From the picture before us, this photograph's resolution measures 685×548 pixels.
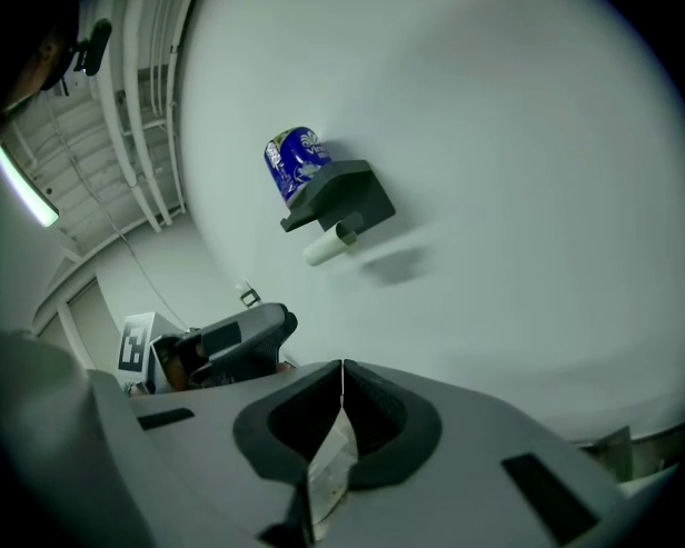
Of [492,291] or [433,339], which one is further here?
[433,339]

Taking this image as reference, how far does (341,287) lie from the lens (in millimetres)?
440

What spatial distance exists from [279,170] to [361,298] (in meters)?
0.32

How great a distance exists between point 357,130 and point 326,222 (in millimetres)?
187

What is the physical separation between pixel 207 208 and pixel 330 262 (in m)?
1.21

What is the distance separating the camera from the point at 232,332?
4.85 inches

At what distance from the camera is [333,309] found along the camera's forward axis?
53.2cm

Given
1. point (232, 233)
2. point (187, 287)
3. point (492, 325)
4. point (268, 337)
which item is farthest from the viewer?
point (187, 287)

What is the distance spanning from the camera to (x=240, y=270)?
111.7 centimetres

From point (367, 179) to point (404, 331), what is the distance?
334 millimetres

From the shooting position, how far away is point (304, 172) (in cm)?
20.5

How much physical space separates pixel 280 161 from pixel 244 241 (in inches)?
27.00

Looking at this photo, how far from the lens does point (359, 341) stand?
1.748 ft

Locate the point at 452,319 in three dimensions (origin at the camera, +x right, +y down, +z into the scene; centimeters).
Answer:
(20.4, 8.5, 27.5)

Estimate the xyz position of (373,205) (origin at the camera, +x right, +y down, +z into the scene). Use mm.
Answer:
(50, -114, 264)

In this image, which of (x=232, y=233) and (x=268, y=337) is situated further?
(x=232, y=233)

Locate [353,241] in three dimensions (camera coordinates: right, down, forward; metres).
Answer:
(0.015, -0.046, 0.238)

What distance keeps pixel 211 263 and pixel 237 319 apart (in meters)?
2.40

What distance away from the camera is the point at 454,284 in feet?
0.80

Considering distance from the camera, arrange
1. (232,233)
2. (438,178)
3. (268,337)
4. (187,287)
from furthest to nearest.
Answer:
(187,287)
(232,233)
(438,178)
(268,337)

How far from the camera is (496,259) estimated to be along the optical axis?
183mm

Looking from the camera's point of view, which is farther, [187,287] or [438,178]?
[187,287]

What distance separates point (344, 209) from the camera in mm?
306
